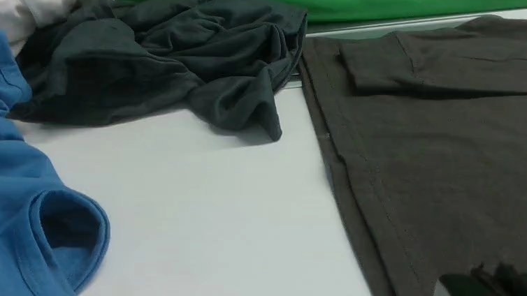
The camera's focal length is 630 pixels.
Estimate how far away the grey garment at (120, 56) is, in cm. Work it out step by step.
Real size ≈ 23.7 cm
Edges: (21, 50), (296, 69)
Size in the image = √((296 - 21)² + (69 - 50)²) = 276 px
Depth = focal length · real size / size in the image = 630 · 23.7 / 276 = 54.1 cm
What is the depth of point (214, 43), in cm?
52.6
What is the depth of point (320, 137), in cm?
47.6
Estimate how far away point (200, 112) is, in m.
0.516
